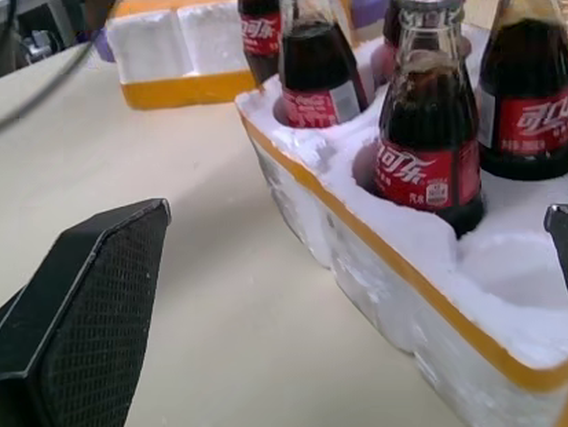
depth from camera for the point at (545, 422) 0.213 meters.
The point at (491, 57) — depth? 0.267 meters.
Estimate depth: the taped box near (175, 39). 0.513 meters.
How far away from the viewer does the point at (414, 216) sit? 0.246 meters.
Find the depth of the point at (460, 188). 0.259 meters.
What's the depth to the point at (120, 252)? 0.078 meters.
